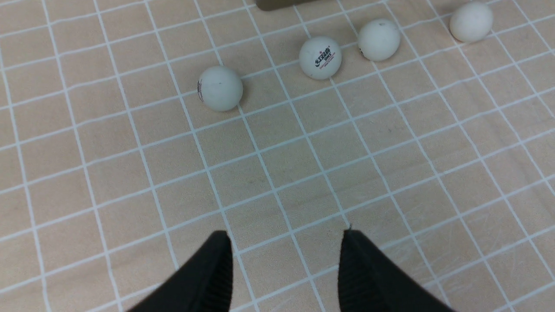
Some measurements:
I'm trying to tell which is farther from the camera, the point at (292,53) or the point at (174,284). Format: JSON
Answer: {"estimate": "point at (292,53)"}
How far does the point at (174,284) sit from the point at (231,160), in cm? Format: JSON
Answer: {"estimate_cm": 26.7}
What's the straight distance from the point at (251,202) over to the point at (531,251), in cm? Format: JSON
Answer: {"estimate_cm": 24.5}
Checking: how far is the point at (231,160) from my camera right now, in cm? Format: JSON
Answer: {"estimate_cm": 34.9}
